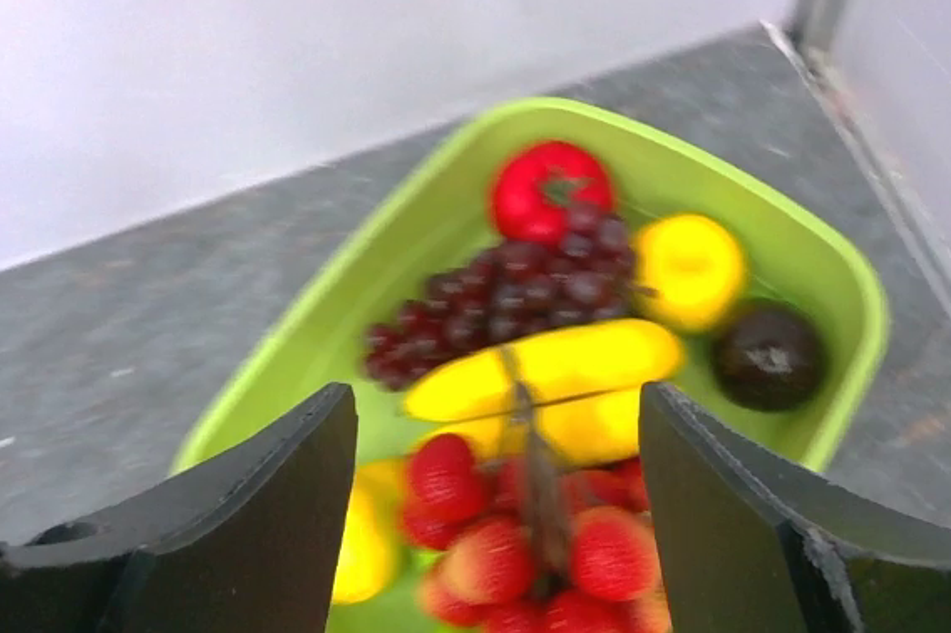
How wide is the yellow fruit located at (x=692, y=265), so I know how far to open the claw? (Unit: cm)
6.4 cm.

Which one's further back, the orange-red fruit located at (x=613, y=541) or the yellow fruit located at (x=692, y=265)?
The yellow fruit.

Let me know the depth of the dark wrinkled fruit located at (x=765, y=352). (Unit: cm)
39.2 cm.

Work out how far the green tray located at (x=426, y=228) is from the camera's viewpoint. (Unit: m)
0.472 m.

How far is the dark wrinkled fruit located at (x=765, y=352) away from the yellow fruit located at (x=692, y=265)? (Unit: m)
0.066 m.

